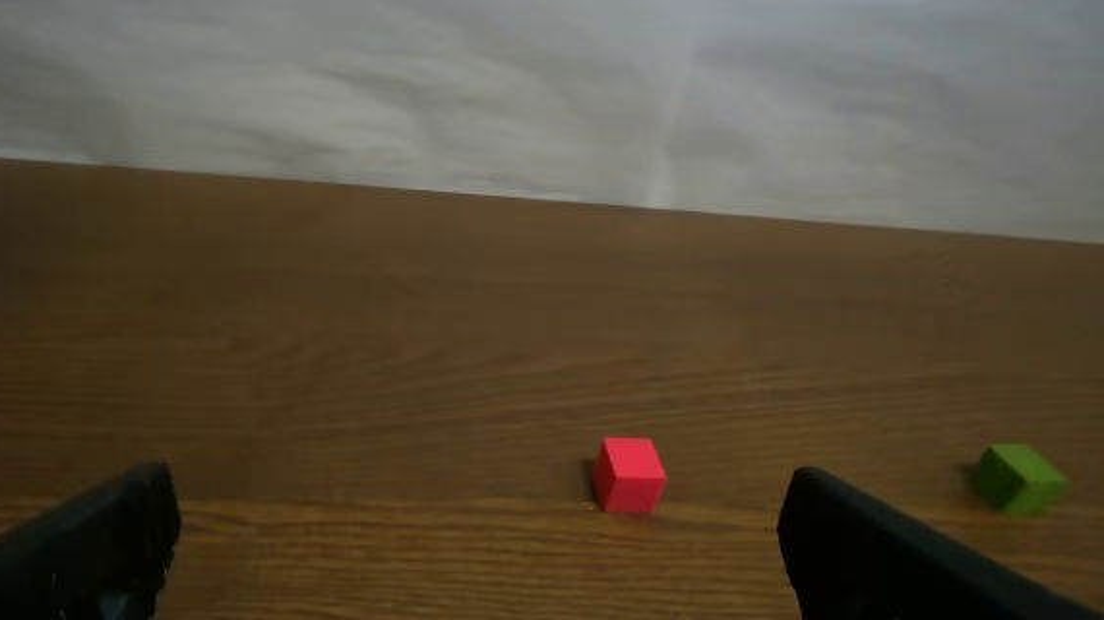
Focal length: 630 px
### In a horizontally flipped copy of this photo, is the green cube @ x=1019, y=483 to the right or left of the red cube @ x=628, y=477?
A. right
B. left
B

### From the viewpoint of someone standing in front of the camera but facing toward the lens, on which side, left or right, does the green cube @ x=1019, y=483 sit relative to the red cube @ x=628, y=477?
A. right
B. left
B

